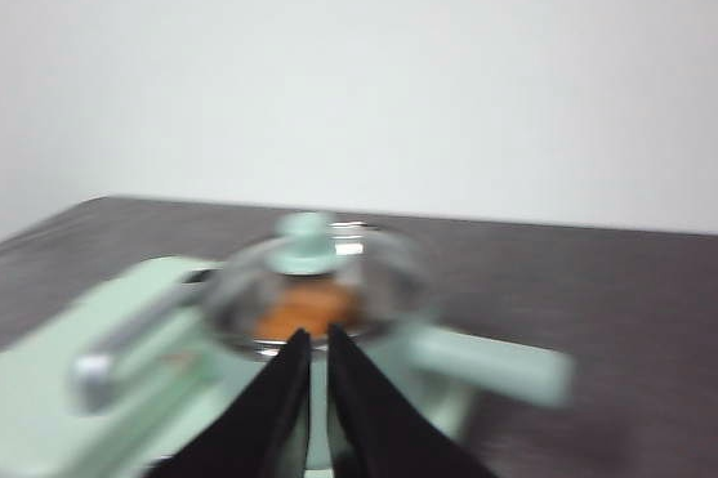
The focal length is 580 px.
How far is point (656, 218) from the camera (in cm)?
66.8
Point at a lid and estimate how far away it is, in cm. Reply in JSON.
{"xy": [263, 290], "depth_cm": 43.7}
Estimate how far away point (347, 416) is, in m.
0.091
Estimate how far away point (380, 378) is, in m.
0.098
